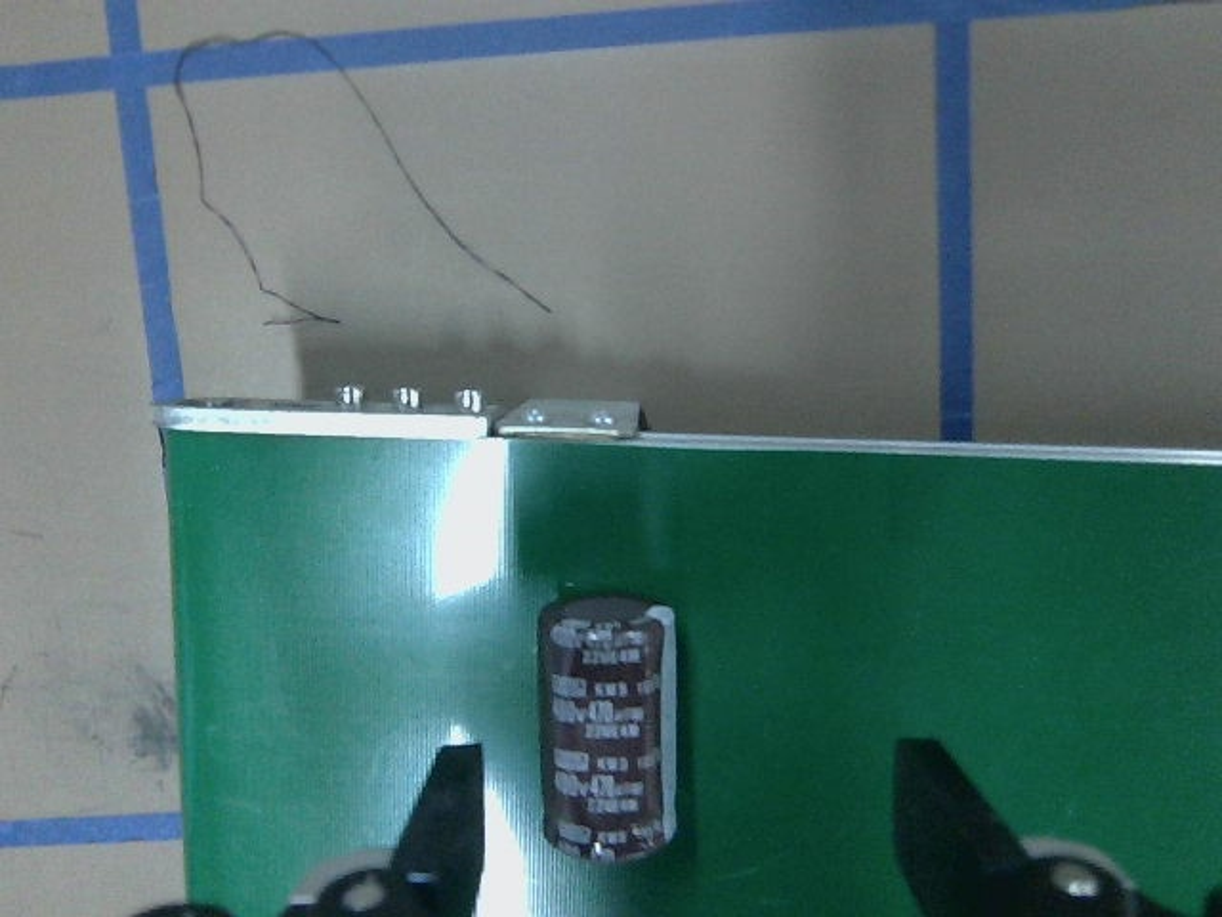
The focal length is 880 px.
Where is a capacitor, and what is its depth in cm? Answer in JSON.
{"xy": [608, 696], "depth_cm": 19.9}
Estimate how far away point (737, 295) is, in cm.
26.7
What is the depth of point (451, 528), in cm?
20.8
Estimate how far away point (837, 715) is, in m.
0.21
